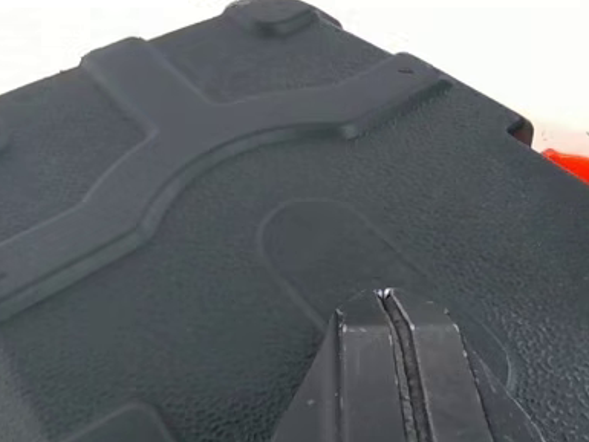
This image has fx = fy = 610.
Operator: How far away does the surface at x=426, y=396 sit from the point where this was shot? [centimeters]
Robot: 6.5
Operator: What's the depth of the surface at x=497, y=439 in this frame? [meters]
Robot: 0.060
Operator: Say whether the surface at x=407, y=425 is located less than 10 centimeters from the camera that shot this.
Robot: Yes.
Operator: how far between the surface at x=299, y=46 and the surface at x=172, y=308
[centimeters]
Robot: 8.6
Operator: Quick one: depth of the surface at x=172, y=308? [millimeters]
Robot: 109
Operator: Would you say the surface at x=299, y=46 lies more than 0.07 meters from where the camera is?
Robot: Yes.
